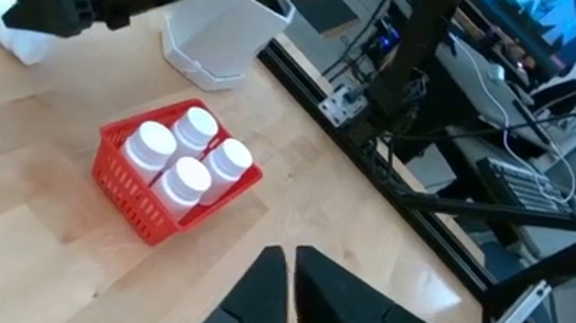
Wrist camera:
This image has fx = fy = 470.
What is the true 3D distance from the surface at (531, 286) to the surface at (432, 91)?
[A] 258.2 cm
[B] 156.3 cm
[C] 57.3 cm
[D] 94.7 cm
C
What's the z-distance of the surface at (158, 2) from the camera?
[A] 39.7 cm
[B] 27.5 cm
A
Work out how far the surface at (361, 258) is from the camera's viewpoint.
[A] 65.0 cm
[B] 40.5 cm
A
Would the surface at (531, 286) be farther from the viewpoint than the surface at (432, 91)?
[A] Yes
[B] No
B
